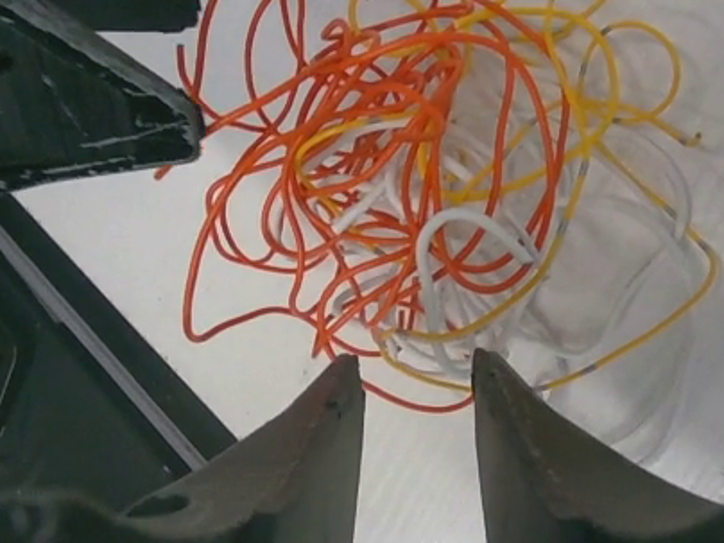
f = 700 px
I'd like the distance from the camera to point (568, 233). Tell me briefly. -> In camera coordinates, point (568, 233) has a depth of 7.6 inches.
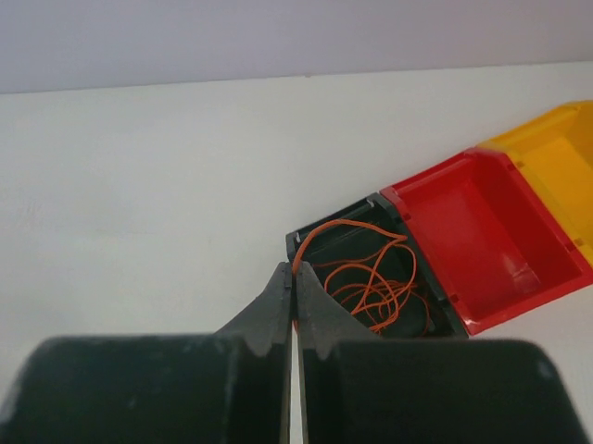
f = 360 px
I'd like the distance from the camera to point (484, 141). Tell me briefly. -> In camera coordinates, point (484, 141) has a depth of 16.4 inches.
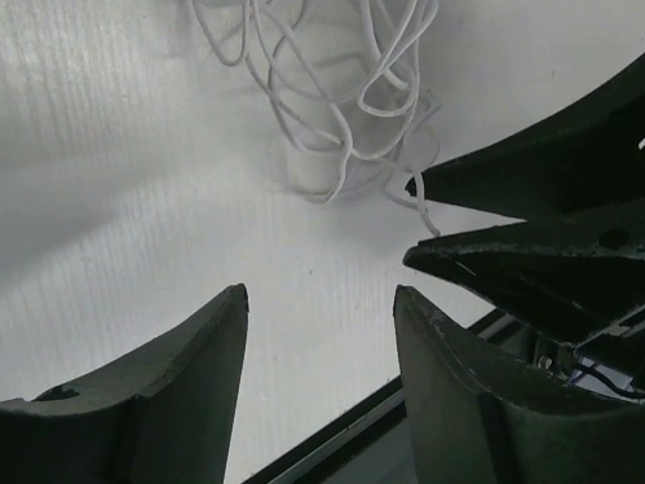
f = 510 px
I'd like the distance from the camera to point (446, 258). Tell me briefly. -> In camera coordinates, point (446, 258) has a depth of 7.8 inches.
